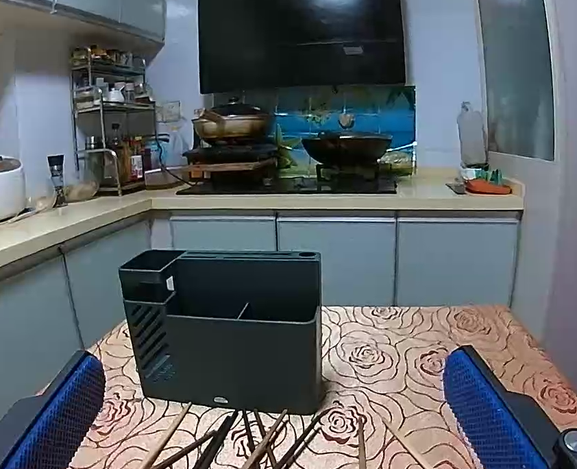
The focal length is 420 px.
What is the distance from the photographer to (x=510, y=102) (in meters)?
1.226

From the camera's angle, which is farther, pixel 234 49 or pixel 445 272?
pixel 234 49

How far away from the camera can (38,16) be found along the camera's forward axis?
41.79 inches

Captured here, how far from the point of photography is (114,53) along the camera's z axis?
1.528 m

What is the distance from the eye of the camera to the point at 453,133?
1.622 metres

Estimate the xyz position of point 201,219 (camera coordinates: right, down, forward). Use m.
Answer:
(-0.278, -0.048, 1.341)

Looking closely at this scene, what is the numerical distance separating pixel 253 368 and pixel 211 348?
0.048 m

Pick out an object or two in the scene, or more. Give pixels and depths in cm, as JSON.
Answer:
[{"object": "caddy", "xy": [232, 328], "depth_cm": 41.0}]

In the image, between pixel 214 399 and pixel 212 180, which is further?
pixel 212 180

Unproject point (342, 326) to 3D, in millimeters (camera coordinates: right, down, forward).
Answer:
(84, 140, 633)

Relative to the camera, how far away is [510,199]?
3.649ft

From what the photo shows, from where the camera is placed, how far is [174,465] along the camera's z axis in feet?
1.132

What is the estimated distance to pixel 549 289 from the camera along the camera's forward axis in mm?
897

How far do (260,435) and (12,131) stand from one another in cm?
133.1

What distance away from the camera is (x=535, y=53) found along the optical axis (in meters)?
0.917

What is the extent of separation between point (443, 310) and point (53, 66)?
4.945 feet

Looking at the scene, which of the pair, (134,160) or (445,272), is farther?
(134,160)

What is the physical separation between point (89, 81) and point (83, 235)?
72.5cm
